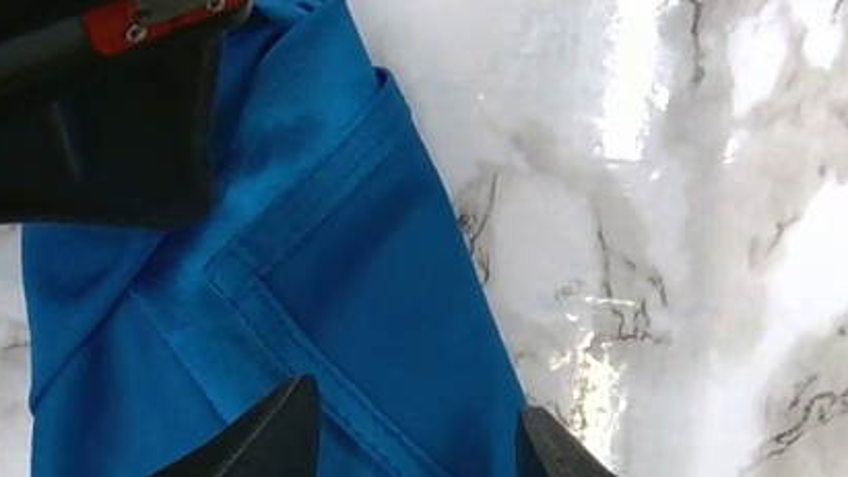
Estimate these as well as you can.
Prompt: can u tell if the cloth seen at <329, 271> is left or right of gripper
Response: left

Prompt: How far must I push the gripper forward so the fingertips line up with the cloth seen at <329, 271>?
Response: 1.4 in

